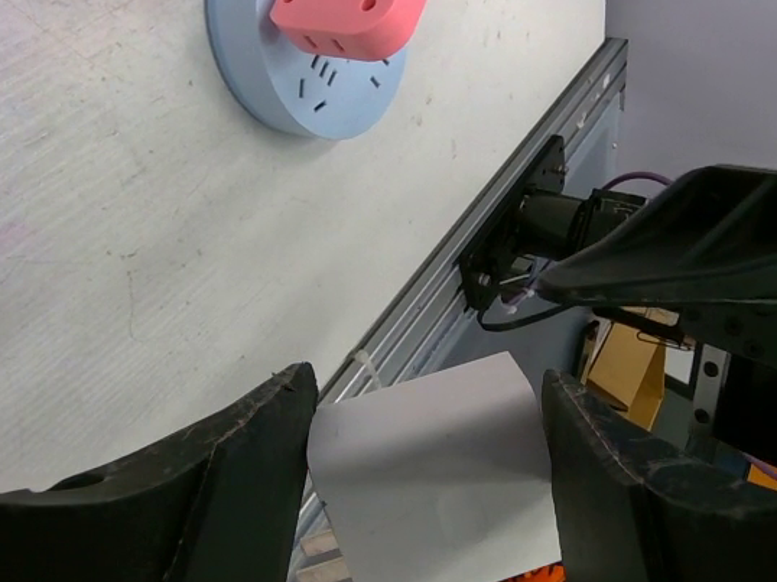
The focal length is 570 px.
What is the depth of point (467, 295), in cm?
51.6
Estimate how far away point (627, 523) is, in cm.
7.8
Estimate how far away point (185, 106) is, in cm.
23.0
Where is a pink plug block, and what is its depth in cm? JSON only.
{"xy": [354, 12], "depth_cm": 19.6}
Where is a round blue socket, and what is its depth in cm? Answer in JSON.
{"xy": [304, 94], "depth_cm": 24.5}
